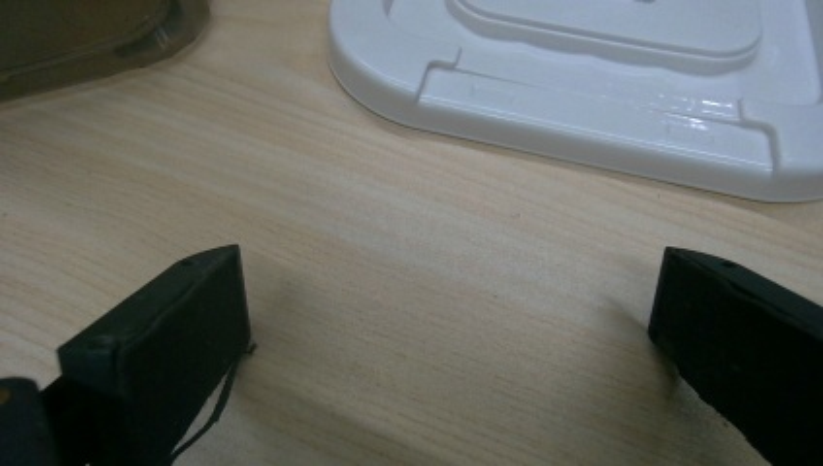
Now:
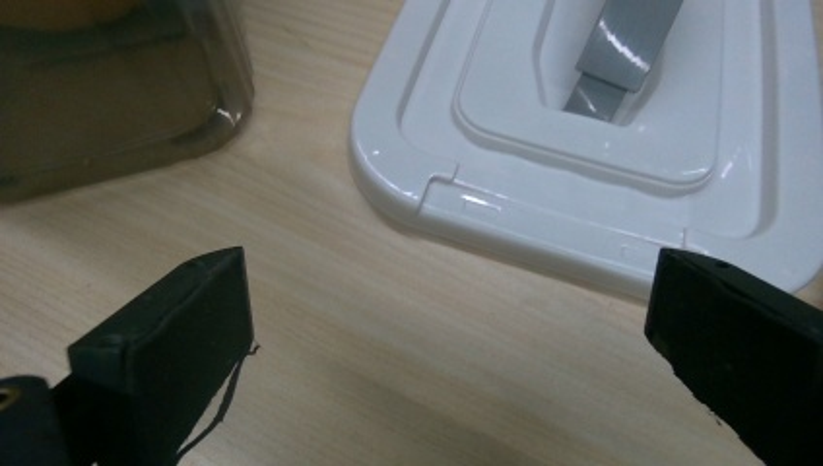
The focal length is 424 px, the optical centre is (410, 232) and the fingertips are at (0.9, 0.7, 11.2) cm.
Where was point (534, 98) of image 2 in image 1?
out of view
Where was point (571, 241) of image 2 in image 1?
[604, 122]
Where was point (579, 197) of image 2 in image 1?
[606, 79]
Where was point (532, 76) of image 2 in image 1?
out of view
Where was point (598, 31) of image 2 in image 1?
out of view
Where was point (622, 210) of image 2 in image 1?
[659, 89]
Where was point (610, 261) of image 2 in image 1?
[653, 141]
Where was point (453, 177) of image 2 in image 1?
[455, 62]
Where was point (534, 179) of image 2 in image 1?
[551, 64]
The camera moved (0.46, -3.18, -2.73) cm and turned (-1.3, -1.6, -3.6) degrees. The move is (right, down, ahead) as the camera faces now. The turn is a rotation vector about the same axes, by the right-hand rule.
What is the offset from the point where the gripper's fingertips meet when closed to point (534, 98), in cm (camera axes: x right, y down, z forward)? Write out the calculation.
Same point in image 1: out of view, so can't triangulate
Depth by eye: about 16.3 cm
Right of the camera = (x - centre x) * depth / focal length = (534 - 410) * 16.3 / 424 = 4.8 cm
Down from the camera = (y - centre y) * depth / focal length = (98 - 232) * 16.3 / 424 = -5.2 cm
From the fingertips = (right, down, depth) - fingertips = (4.8, -5.2, 16.3) - (0.9, 0.7, 11.2) = (3.9, -5.9, 5.1) cm
Between the fingers? no
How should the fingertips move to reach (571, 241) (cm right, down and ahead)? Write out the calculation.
Same point in image 1: (604, 122)
Lens distortion: small
Corrected for the turn = (604, 122) rotated by (1.3, 1.6, 3.6) degrees = (627, 123)
Parallax in y = 123 - 241 = -118 px
Pixels from centre = 123 - 232 = -109 px
Depth = (focal length * move down - pixels from centre * move ahead) / parallax = (424 * (-3.18) - (-109) * (-2.73)) / (-118) = (-1348.32 - 297.57) / (-118) = -1645.89 / (-118) = 13.9 cm
Right of the camera = (x - centre x) * depth / focal length = (571 - 410) * 13.9 / 424 = 5.3 cm
Down from the camera = (y - centre y) * depth / focal length = (241 - 232) * 13.9 / 424 = 0.3 cm
From the fingertips = (right, down, depth) - fingertips = (5.3, 0.3, 13.9) - (0.9, 0.7, 11.2) = (4.4, -0.4, 2.7) cm
Between the fingers? no
